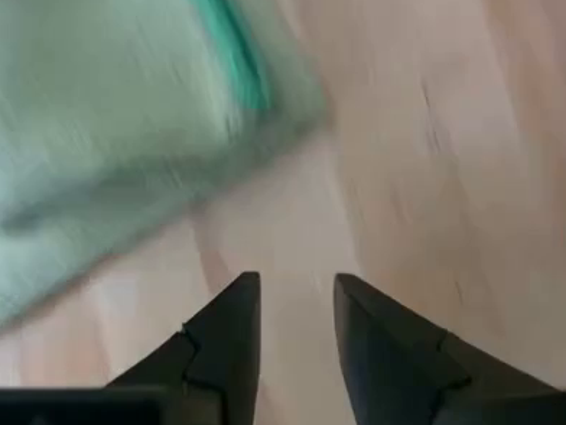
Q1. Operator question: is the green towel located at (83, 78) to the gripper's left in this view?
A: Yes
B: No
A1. A

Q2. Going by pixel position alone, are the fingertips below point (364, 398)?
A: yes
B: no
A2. B

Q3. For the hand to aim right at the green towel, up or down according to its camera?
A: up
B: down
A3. A

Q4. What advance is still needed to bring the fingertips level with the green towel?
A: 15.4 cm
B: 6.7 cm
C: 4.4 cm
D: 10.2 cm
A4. B

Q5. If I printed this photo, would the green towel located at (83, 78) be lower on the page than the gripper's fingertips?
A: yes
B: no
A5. B

